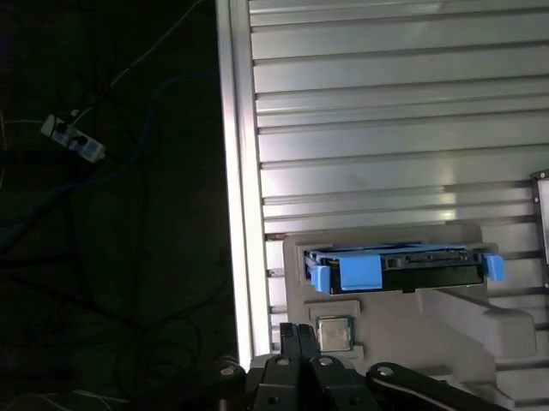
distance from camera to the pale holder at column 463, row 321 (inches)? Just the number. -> 10.6
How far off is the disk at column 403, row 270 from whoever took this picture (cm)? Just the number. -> 21.7
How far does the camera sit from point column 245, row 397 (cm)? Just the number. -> 10.1
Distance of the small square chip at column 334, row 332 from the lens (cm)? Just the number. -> 34.7
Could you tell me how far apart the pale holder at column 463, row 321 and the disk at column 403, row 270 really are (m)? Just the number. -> 0.101
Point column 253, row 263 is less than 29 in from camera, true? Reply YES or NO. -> YES
